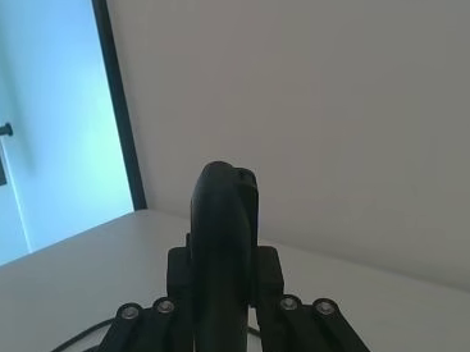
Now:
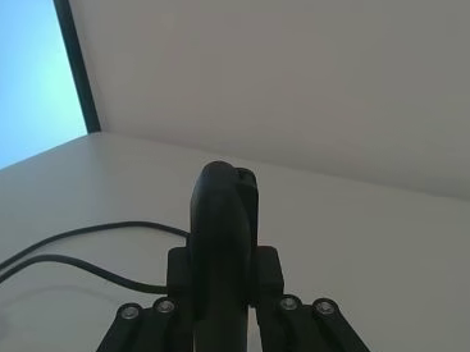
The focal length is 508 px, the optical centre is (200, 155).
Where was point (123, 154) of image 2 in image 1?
[171, 235]
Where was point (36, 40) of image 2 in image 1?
[88, 118]
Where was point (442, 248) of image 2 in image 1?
out of view
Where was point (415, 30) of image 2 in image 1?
[457, 140]
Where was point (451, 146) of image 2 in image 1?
out of view
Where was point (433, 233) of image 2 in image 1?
out of view
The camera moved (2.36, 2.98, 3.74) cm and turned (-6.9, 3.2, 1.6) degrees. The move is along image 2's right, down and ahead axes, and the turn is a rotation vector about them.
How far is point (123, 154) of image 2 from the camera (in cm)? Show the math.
Match in image 1: (171, 235)
Lens distortion: small
Without the rotation = (171, 235) rotated by (6.9, -3.2, -1.6) degrees = (144, 175)
Parallax in x = 144 - 123 = 21 px
Pixels from centre = 144 - 200 = -56 px
Depth = (focal length · move right - pixels from centre · move ahead) / parallax = (508 · 2.36 - (-56) · 3.74) / 21 = (1198.88 - (-209.44)) / 21 = 1408.32 / 21 = 67.1 cm
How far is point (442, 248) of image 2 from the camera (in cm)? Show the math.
Match in image 1: out of view, so can't triangulate
Depth ≈ 36.3 cm
